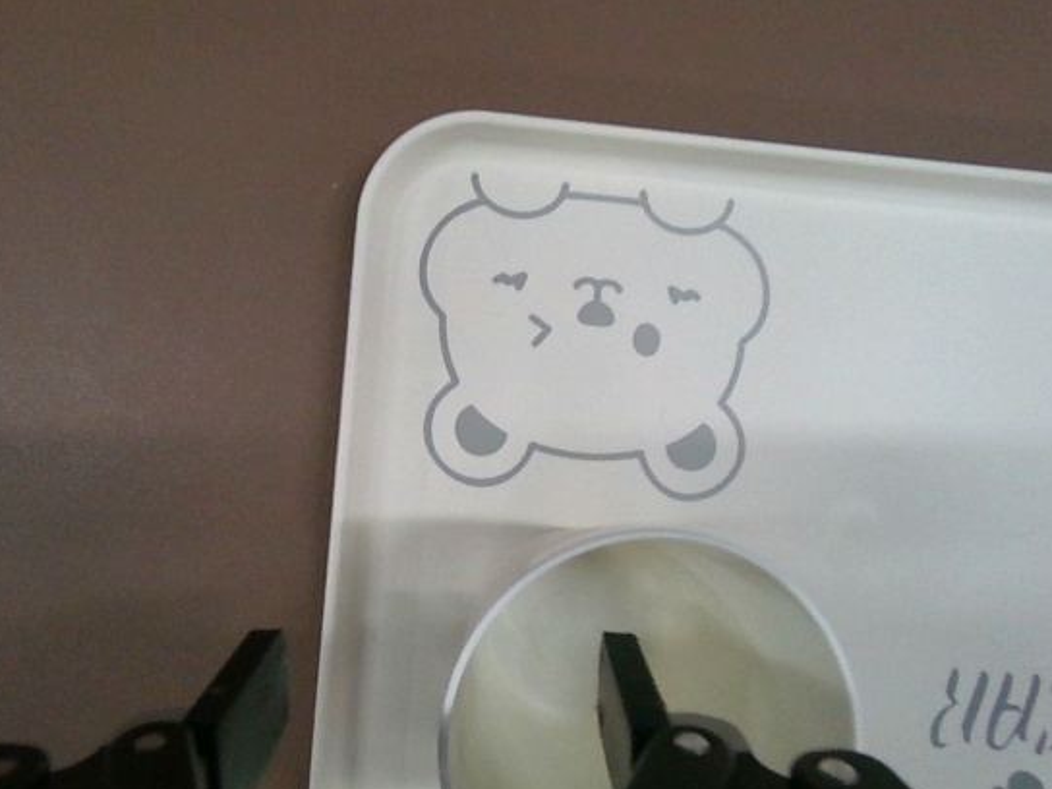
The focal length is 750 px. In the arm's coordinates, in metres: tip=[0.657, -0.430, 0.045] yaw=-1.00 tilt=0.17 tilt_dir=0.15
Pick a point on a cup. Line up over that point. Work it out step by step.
Cup: pixel (523, 706)
Spot straight below the gripper: (439, 638)
Offset right in the image: about 0.023 m
Offset up in the image: about -0.018 m
Image right, in the arm's axes = (cos(yaw), sin(yaw)) = (cos(-1.00), sin(-1.00)) = (0.540, -0.841)
Image up, in the arm's axes = (-sin(yaw), cos(yaw)) = (0.841, 0.540)
Move = offset right * image right + offset up * image up = 0.023 * (0.540, -0.841) + (-0.018) * (0.841, 0.540) = (-0.003, -0.029) m
Target = tip + move = (0.657, -0.430) + (-0.003, -0.029) = (0.654, -0.459) m
Distance to move = sqrt((-0.003)^2 + (-0.029)^2) = 0.029 m
Already lined up (within 0.02 m)? 0.029 >= 0.02, so no
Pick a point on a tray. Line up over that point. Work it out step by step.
Tray: pixel (946, 321)
Spot straight below the gripper: (439, 638)
Offset right in the image: about 0.157 m
Offset up in the image: about 0.091 m
Image right, in the arm's axes = (cos(yaw), sin(yaw)) = (cos(-1.00), sin(-1.00)) = (0.540, -0.841)
Image up, in the arm's axes = (-sin(yaw), cos(yaw)) = (0.841, 0.540)
Move = offset right * image right + offset up * image up = 0.157 * (0.540, -0.841) + 0.091 * (0.841, 0.540) = (0.161, -0.083) m
Target = tip + move = (0.657, -0.430) + (0.161, -0.083) = (0.818, -0.513) m
Distance to move = sqrt(0.161^2 + (-0.083)^2) = 0.181 m
Already lined up (within 0.02 m)? 0.181 >= 0.02, so no
